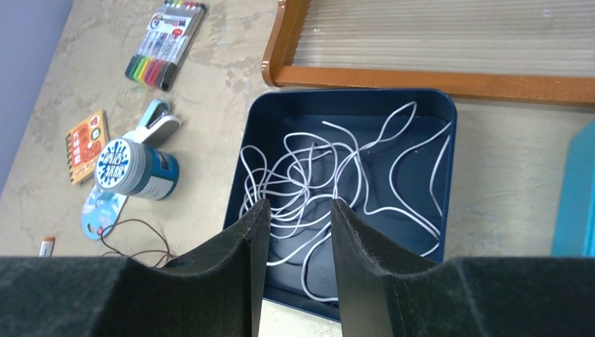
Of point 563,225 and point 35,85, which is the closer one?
point 563,225

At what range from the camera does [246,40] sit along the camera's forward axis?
404 mm

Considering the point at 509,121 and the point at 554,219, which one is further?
the point at 509,121

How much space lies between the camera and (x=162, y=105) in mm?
418

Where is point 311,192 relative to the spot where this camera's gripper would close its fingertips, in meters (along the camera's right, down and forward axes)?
(0.010, 0.004, 0.158)

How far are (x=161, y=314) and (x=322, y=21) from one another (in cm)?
37.6

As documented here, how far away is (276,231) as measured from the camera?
316mm

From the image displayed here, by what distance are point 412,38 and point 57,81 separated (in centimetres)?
65.4

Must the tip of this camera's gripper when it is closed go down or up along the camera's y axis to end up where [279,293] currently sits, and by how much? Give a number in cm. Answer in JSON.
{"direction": "down", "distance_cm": 9.4}

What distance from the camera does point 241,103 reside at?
38.2 centimetres

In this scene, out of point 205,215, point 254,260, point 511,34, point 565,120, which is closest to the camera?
point 254,260

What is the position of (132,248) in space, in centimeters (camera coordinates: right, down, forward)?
(-22.7, 9.9, 40.1)

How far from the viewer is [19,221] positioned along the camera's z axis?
0.524m

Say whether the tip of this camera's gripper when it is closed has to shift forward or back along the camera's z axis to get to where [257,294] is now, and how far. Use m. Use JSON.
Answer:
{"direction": "back", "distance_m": 0.045}

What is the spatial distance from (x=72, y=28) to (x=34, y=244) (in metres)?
0.430

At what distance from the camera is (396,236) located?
10.63 inches

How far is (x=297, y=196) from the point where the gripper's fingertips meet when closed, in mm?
151

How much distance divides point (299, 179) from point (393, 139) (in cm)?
10.1

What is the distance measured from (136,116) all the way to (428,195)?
42.6 centimetres

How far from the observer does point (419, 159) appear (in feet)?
0.906

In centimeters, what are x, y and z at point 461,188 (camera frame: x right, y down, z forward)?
(13.5, 1.3, 26.0)

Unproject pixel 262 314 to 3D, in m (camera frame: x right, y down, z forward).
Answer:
(-0.041, 0.143, 0.306)

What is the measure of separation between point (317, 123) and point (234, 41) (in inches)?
7.45

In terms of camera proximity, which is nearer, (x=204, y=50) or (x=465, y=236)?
(x=465, y=236)

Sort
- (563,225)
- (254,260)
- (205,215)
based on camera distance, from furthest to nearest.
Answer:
(205,215), (563,225), (254,260)

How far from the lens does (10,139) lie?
24.24 inches

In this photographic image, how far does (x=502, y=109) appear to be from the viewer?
0.854 feet
